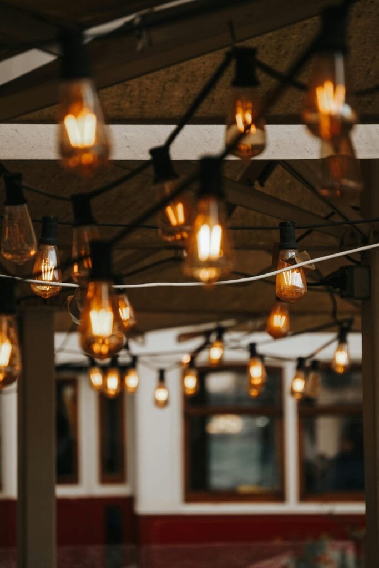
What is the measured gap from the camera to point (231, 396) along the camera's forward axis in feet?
65.4

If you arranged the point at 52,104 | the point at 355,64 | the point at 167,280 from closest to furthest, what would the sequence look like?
1. the point at 52,104
2. the point at 355,64
3. the point at 167,280

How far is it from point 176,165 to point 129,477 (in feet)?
43.7

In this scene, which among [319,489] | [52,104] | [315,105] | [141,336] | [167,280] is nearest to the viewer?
[315,105]

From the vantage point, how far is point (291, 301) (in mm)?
5758

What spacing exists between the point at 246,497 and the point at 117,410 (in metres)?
2.26

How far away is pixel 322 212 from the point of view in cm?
1021

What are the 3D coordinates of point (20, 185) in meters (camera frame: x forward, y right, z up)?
(4.67, -0.55, 0.32)

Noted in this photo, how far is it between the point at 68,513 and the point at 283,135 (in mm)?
14530

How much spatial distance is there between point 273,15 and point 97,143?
7.04ft

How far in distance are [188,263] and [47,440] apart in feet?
20.8

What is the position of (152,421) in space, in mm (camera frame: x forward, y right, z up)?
(19399, -498, -1867)

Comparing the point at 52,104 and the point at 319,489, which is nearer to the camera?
the point at 52,104

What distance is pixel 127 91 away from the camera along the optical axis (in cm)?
655

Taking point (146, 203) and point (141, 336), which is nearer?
point (146, 203)

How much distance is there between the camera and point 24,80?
5.36 m

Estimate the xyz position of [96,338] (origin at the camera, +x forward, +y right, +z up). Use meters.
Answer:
(3.86, -0.25, -0.15)

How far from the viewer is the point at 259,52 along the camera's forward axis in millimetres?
6398

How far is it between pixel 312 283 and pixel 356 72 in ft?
5.37

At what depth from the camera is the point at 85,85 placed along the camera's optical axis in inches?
116

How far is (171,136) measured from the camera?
3659mm

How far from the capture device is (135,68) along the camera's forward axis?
500 centimetres

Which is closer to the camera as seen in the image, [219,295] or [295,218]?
[295,218]
